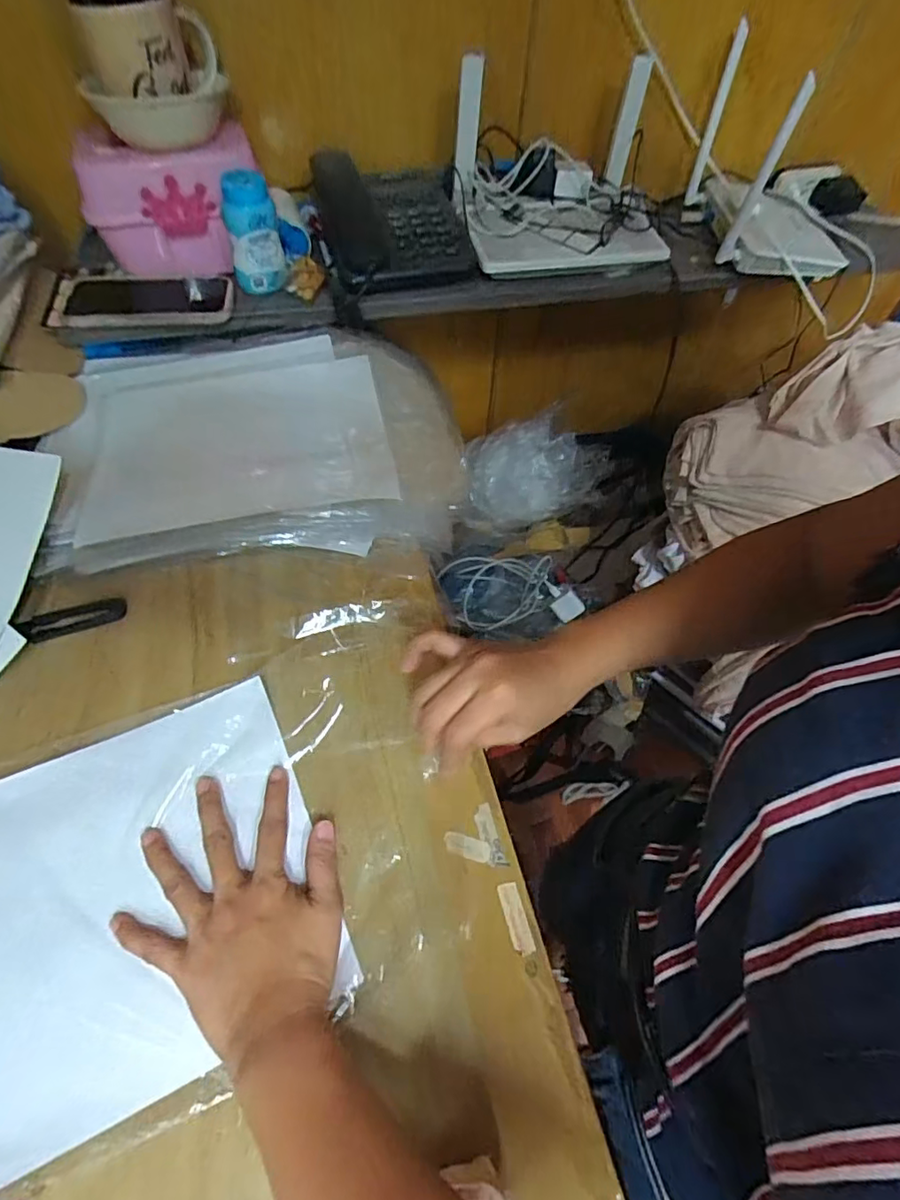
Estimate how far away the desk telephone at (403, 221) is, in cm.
61.5
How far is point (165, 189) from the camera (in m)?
0.520
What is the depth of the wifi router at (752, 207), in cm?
64.2
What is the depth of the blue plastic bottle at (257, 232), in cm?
56.1
